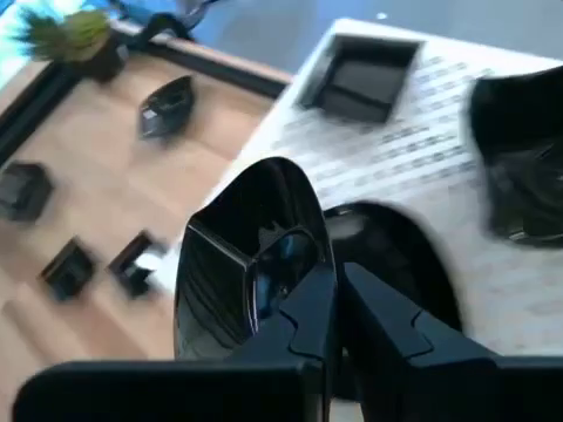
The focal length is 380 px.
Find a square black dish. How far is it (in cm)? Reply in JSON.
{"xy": [361, 69], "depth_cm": 24.3}
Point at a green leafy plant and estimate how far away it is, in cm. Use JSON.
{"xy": [65, 39], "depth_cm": 55.2}
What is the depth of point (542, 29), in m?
1.435
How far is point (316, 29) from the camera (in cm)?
181.4
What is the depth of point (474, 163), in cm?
19.9
